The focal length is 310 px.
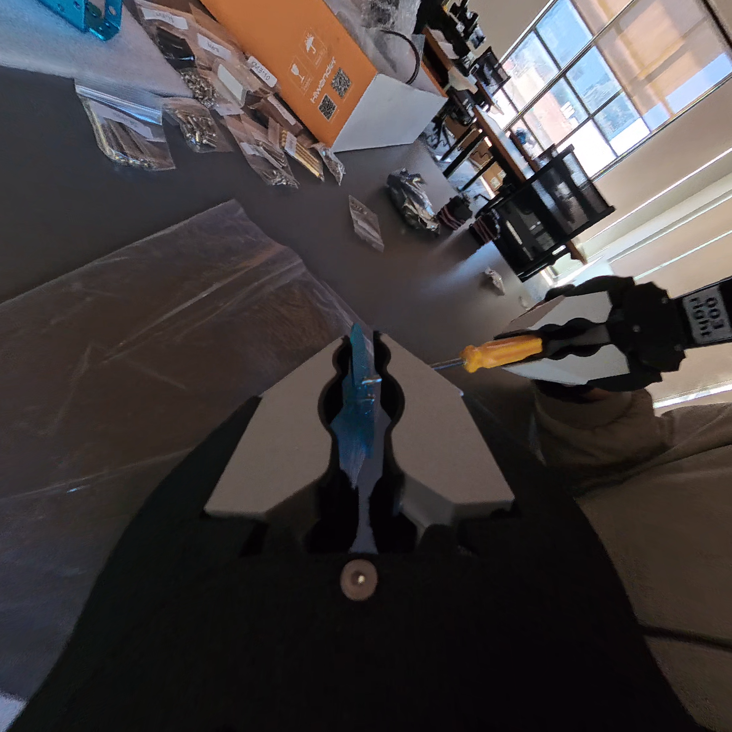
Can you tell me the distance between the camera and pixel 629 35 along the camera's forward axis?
400.3 cm

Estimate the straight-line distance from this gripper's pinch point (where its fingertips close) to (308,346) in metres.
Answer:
0.066

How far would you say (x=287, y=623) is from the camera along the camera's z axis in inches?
1.77

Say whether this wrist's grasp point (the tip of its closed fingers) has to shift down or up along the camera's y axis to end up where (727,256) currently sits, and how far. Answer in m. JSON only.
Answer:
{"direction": "up", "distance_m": 1.011}

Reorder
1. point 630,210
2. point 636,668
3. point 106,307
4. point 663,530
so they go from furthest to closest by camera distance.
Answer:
point 630,210, point 663,530, point 106,307, point 636,668

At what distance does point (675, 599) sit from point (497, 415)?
0.581ft

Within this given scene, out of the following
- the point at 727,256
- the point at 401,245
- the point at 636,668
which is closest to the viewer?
the point at 636,668

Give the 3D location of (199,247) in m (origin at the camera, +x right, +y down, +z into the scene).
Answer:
(-0.100, -0.072, 0.185)

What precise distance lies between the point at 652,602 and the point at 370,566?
0.961ft

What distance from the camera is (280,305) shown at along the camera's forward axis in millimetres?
206

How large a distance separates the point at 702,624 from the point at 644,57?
6.641 metres

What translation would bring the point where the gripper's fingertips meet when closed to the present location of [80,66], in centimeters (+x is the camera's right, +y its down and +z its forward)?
(-16.9, -16.2, 2.9)

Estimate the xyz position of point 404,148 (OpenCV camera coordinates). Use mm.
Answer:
(68, -380, 537)

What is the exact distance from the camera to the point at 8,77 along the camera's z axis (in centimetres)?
15.6

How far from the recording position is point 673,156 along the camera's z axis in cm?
425.9

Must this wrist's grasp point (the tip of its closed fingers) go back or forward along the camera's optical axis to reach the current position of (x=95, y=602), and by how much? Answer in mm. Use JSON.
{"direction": "back", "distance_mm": 102}

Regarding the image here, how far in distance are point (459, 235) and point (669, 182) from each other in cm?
616.0

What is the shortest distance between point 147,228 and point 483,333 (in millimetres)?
366

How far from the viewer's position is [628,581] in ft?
0.772

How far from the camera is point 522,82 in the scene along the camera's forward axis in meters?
4.661

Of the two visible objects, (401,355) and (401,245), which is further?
(401,245)

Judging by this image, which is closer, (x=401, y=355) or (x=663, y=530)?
(x=401, y=355)

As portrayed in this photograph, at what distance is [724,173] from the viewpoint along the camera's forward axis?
156.20 inches

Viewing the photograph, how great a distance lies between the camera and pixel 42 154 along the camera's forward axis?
151 mm

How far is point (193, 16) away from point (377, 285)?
10.49 inches

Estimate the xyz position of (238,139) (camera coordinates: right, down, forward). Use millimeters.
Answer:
(-101, -181, 245)

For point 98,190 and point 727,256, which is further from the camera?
point 727,256
